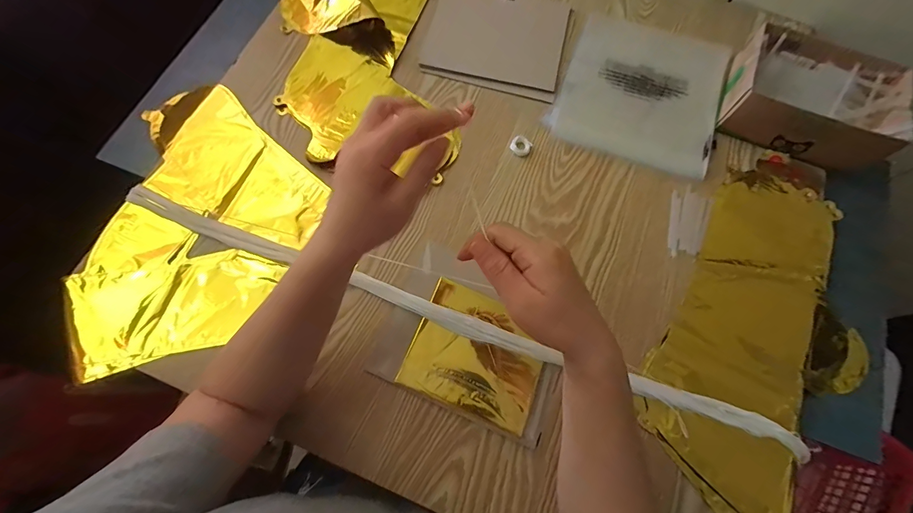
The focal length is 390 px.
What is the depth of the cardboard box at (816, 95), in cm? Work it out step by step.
Edges: (727, 76), (912, 137)
Actual span ≈ 24.9 cm
Apparent span = √((912 - 727)² + (137 - 76)²) = 195 px
Depth = focal length · actual span / apparent span = 390 · 24.9 / 195 = 49.8 cm
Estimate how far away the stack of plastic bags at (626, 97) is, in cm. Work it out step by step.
Edges: (564, 76), (717, 114)
Actual span ≈ 21.8 cm
Apparent span = √((717 - 564)² + (114 - 76)²) = 158 px
Depth = focal length · actual span / apparent span = 390 · 21.8 / 158 = 53.8 cm
